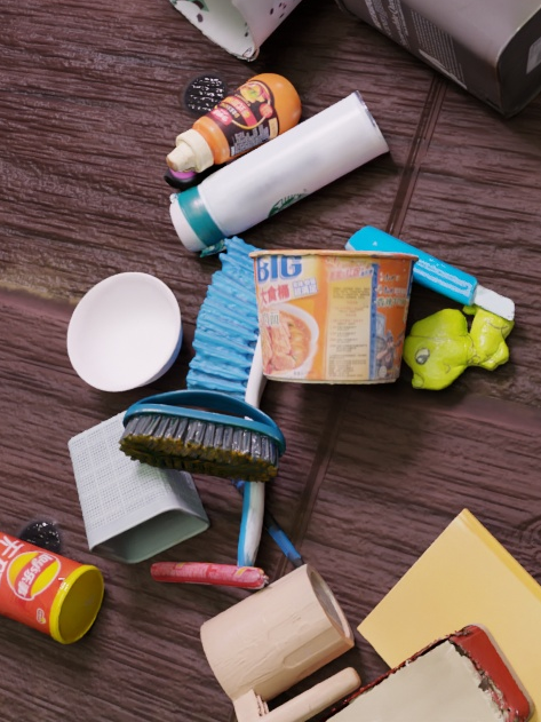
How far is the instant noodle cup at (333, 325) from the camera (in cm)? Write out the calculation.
Opposite edges: (257, 314), (407, 314)
Actual size ≈ 13.3 cm
Size in pixels = 407 - 257 = 150 px
Focal length ≈ 1050 px
Depth = focal length × actual size / size in pixels = 1050 × 13.3 / 150 = 93.1 cm
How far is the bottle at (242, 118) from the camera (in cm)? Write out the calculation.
Opposite edges: (166, 163), (296, 89)
Actual size ≈ 14.9 cm
Size in pixels = √((296 - 166)² + (163 - 89)²) = 150 px
Depth = focal length × actual size / size in pixels = 1050 × 14.9 / 150 = 104.3 cm
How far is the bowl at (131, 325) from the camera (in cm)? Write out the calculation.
Opposite edges: (124, 272), (124, 391)
Actual size ≈ 11.7 cm
Size in pixels = 391 - 272 = 119 px
Depth = focal length × actual size / size in pixels = 1050 × 11.7 / 119 = 103.2 cm
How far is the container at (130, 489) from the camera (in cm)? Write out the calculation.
Opposite edges: (98, 423), (160, 553)
Actual size ≈ 13.2 cm
Size in pixels = √((160 - 98)² + (553 - 423)²) = 144 px
Depth = focal length × actual size / size in pixels = 1050 × 13.2 / 144 = 96.2 cm
